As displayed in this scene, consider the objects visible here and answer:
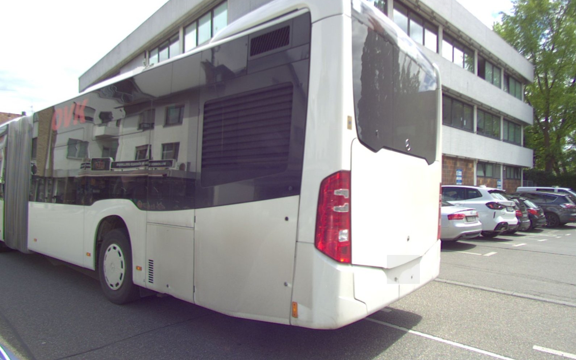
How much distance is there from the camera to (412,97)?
2244mm

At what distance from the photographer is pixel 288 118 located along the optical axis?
2.99 m

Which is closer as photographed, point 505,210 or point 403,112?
point 403,112

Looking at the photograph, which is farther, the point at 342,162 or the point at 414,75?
the point at 342,162

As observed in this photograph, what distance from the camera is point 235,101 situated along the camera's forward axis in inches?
219

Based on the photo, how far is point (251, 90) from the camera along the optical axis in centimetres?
311

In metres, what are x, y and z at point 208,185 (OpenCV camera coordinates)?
(-0.88, 0.07, 4.02)

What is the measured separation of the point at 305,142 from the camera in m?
2.86

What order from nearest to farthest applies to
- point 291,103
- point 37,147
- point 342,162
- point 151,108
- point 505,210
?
point 342,162 → point 291,103 → point 151,108 → point 37,147 → point 505,210

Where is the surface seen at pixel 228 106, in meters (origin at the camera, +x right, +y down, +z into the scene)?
(-0.93, -1.12, 5.71)

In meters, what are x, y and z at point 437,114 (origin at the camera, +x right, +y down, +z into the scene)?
(0.90, -0.38, 2.16)

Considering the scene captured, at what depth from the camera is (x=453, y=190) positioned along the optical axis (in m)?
2.22

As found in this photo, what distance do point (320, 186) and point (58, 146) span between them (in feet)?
18.5

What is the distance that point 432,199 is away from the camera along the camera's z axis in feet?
7.36

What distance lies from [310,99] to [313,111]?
3.9 inches

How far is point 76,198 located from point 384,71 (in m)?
4.94

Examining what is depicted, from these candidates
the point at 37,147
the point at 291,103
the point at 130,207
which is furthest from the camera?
the point at 37,147

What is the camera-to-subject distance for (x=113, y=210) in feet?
15.1

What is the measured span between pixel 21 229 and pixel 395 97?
763 cm

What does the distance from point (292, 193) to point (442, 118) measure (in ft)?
3.80

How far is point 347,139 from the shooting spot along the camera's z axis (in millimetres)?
2621

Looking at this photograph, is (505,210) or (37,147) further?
(505,210)

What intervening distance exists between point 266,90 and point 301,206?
106cm
